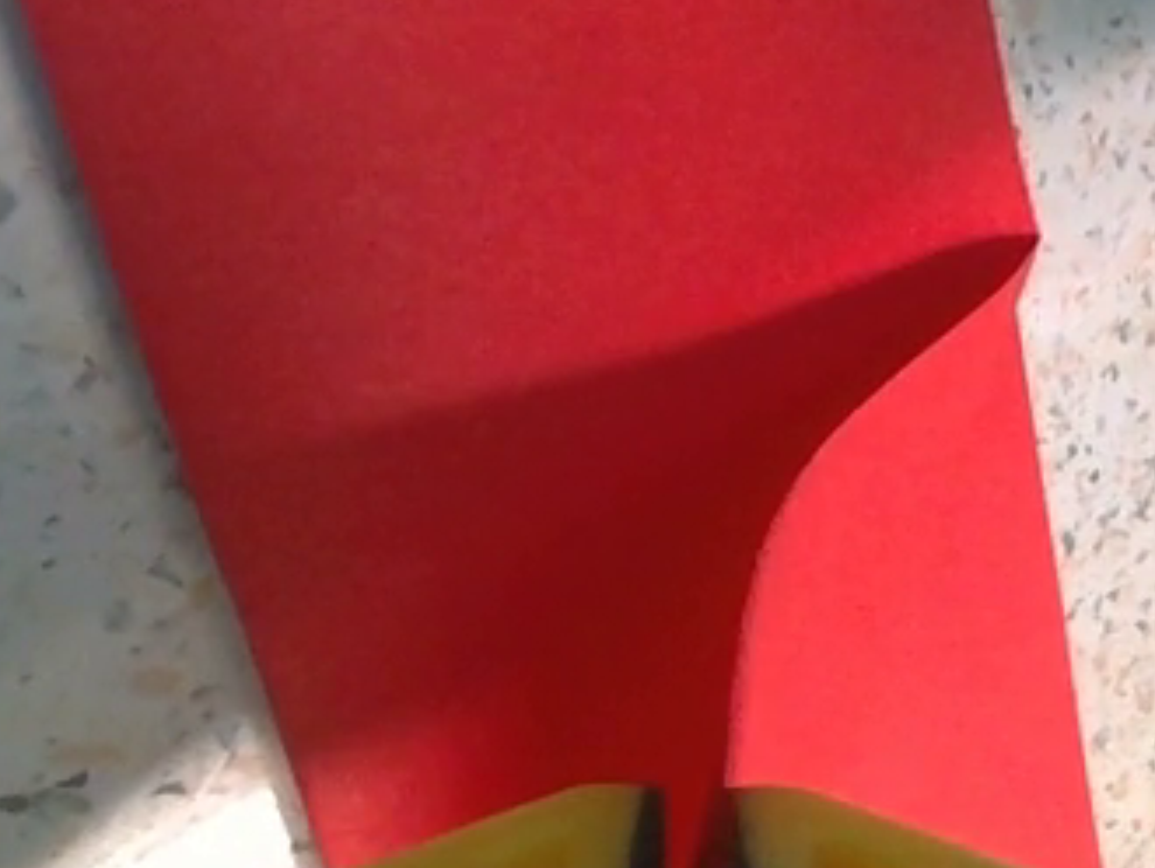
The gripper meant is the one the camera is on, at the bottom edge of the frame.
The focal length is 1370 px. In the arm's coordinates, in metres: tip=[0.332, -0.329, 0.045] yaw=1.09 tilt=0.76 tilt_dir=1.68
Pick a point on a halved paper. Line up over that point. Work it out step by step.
Halved paper: at (502, 40)
Going straight down, the gripper lands at: (477, 730)
Offset right in the picture ≈ 0.003 m
Offset up in the picture ≈ 0.058 m
Picture right, in the arm's axes = (cos(yaw), sin(yaw)) = (cos(1.09), sin(1.09)) = (0.462, 0.887)
Picture up, in the arm's axes = (-sin(yaw), cos(yaw)) = (-0.887, 0.462)
Move = offset right · picture right + offset up · picture up = 0.003 · (0.462, 0.887) + 0.058 · (-0.887, 0.462) = (-0.050, 0.029) m
Goal = tip + move = (0.332, -0.329) + (-0.050, 0.029) = (0.282, -0.300) m
Length of the move = √((-0.050)² + 0.029²) = 0.058 m
Lined up before the move (within 0.02 m)? 0.058 ≥ 0.02, so no
